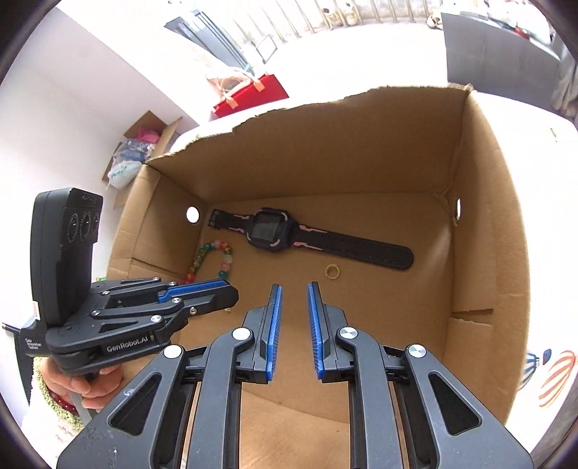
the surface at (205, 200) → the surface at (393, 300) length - 268 millimeters.
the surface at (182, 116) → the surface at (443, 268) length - 1179 millimeters.
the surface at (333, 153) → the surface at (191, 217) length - 214 millimeters.
